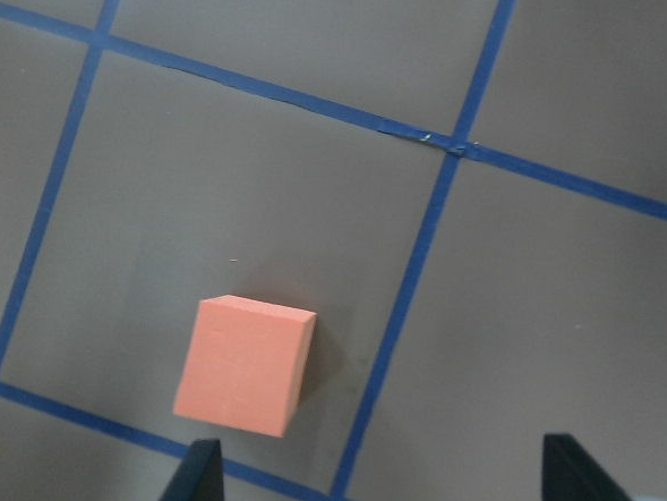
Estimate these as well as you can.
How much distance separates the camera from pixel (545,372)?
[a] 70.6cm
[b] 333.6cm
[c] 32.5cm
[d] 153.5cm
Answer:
[c]
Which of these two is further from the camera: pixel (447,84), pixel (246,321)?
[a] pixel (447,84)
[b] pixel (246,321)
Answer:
[a]
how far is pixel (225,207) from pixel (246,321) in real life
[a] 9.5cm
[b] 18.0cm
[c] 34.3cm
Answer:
[a]
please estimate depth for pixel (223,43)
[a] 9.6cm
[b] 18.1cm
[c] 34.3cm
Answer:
[c]
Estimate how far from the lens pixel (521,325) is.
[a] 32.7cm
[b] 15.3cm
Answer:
[a]
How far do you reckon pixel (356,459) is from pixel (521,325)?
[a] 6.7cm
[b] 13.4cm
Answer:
[b]
